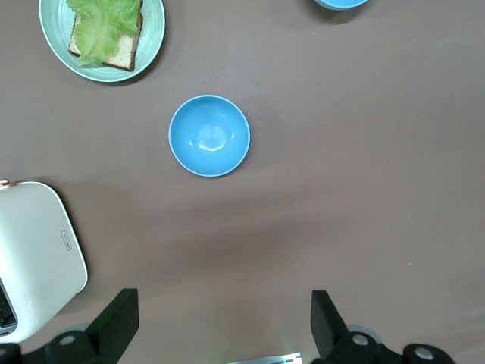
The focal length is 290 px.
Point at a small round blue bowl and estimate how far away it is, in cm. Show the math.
Position in the image: (209, 134)
Opposite edges: (168, 135), (249, 135)
Apparent size = 249 - 168 = 81 px
Physical size: about 13.6 cm
Depth = focal length * physical size / apparent size = 290 * 13.6 / 81 = 48.7 cm
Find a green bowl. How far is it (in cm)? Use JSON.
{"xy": [56, 15], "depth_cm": 48.3}
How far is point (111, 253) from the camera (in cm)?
57.6
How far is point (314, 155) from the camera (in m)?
0.552
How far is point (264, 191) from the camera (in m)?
0.562
